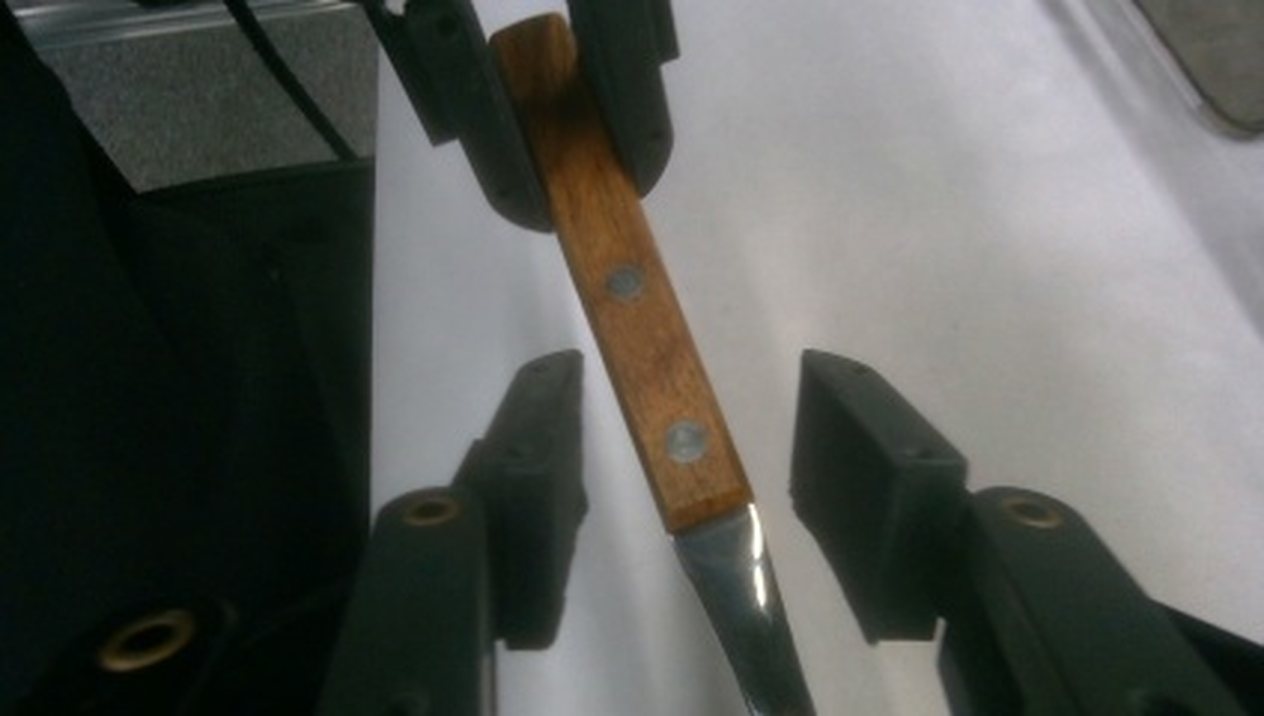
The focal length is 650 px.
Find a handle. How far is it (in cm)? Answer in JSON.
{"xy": [678, 428], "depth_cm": 9.2}
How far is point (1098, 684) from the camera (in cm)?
4.6
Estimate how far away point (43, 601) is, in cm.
13.7
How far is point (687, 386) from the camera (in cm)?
9.4
